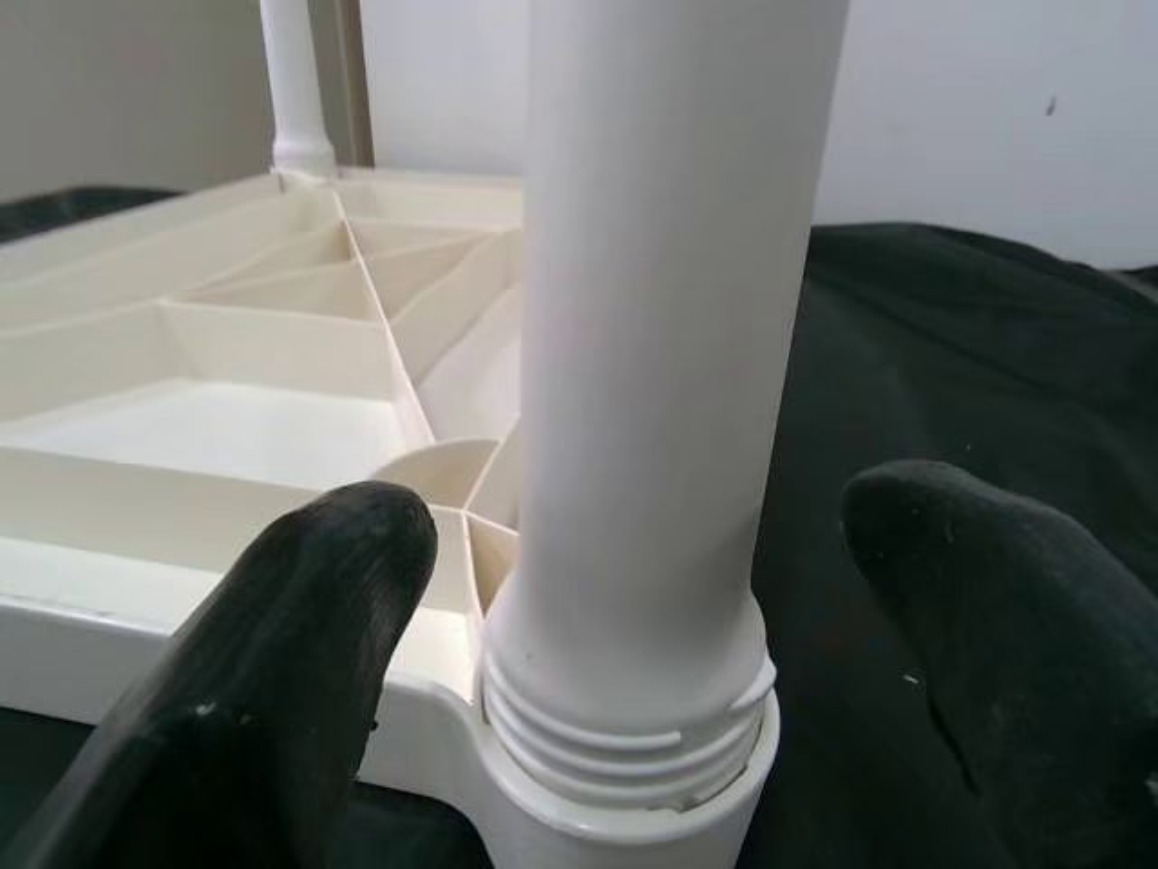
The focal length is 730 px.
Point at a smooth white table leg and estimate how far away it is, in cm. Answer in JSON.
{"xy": [681, 109], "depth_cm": 6.8}
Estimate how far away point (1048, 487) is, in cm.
24.2
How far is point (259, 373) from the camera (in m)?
0.288
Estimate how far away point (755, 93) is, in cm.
6.9
